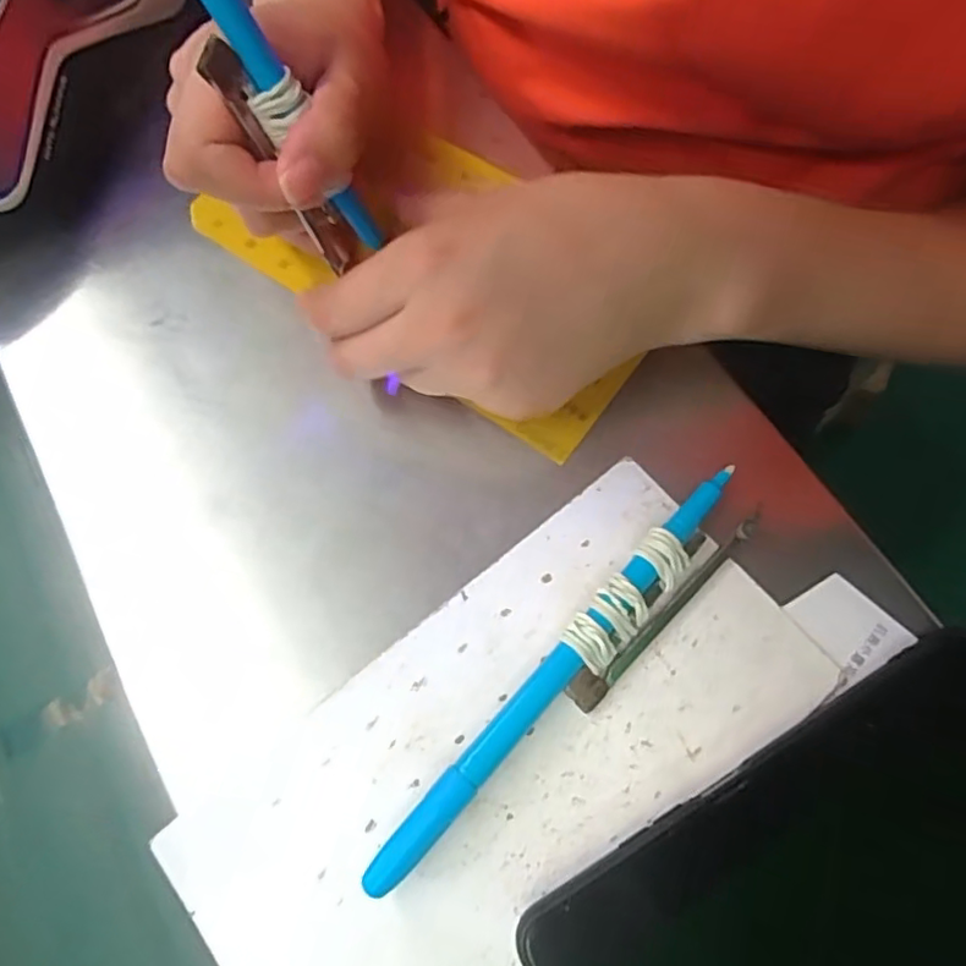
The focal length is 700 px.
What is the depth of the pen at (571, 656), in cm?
21.5
